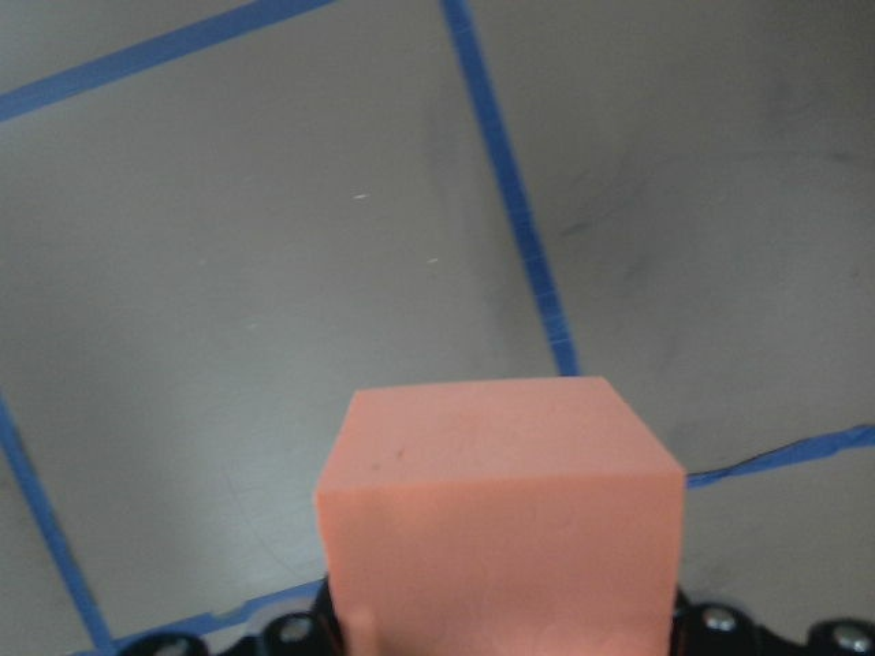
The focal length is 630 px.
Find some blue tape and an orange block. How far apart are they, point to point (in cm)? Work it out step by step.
Blue tape: pixel (514, 201), depth ≈ 26.0 cm
Orange block: pixel (499, 515), depth ≈ 10.4 cm
Difference across the image ≈ 8.6 cm
Depth difference = 26.0 - 10.4 = 15.6 cm
Distance = sqrt(difference across the image^2 + depth difference^2) = sqrt(8.6^2 + 15.6^2) = 17.8 cm
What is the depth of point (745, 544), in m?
0.285
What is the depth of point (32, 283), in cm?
26.8
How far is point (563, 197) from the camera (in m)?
0.260
